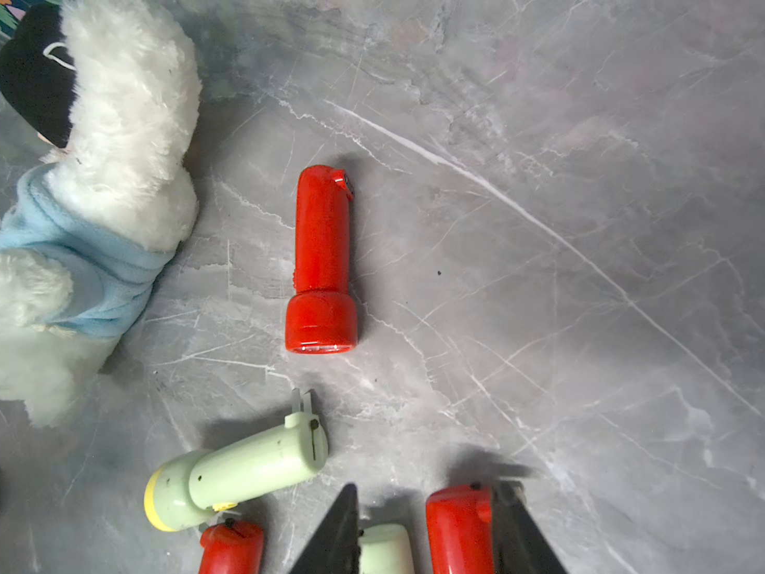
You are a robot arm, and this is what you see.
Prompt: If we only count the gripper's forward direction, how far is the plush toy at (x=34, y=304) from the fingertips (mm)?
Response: 119 millimeters

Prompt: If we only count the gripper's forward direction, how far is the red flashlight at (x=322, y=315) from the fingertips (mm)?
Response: 129 millimeters

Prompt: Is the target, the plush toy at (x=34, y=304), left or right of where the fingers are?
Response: left

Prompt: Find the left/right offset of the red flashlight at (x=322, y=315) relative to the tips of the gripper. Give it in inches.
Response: 2.4 inches left

